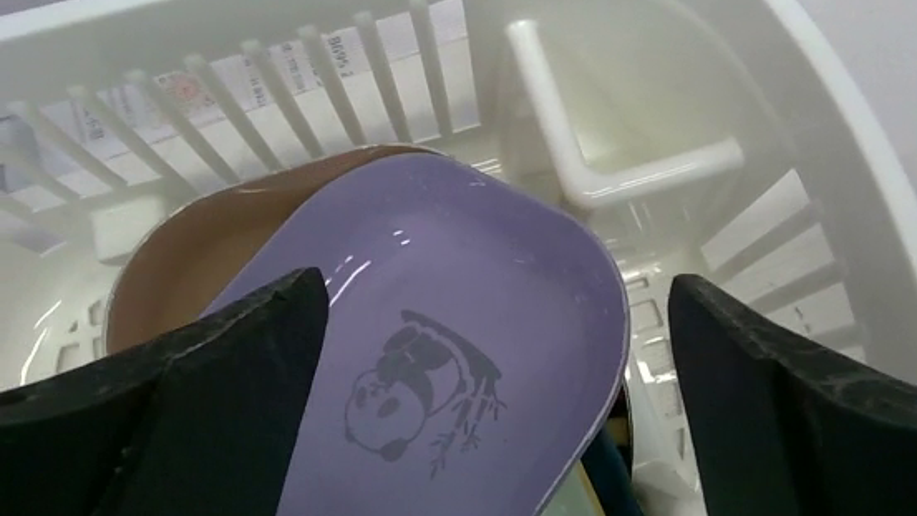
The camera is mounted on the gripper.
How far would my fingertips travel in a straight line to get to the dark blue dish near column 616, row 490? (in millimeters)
136 millimeters
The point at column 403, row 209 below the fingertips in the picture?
no
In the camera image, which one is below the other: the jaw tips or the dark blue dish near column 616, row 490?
the dark blue dish near column 616, row 490
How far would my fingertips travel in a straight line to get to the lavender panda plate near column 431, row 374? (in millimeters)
69 millimeters
